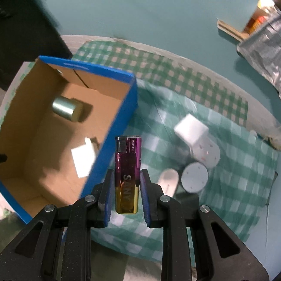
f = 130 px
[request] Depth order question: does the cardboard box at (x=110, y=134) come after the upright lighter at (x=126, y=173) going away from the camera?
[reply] Yes
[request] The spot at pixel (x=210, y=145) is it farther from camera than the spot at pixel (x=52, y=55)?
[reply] No
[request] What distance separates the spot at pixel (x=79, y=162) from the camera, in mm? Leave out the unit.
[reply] 232
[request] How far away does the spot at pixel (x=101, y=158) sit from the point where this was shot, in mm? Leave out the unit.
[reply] 183
